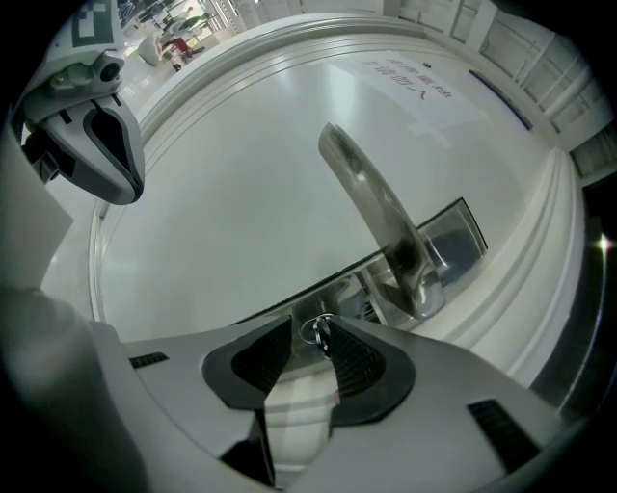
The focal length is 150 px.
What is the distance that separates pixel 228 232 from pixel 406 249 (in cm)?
17.4

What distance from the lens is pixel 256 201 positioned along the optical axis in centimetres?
16.0

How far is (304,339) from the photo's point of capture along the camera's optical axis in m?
0.123

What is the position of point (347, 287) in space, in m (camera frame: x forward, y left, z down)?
(0.124, -0.033, 0.037)

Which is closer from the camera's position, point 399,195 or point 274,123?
point 399,195

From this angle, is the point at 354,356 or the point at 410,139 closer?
the point at 354,356

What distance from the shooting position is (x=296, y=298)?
0.446 feet

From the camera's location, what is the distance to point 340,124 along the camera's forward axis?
6.21 inches

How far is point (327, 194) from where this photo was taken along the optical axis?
5.79 inches

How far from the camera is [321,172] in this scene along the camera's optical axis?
0.498 ft

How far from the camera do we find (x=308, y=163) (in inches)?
6.15

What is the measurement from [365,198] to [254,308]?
0.145 meters

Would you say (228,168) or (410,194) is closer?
(410,194)

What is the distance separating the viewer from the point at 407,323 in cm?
11.5

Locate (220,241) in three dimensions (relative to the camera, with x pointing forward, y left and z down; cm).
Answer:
(16.1, 10.9, -0.6)

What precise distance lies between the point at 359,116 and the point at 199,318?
34.7 cm

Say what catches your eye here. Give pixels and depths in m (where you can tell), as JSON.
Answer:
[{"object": "handle", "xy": [371, 207], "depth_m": 0.073}, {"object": "key", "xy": [318, 329]}]

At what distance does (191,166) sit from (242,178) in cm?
13.7
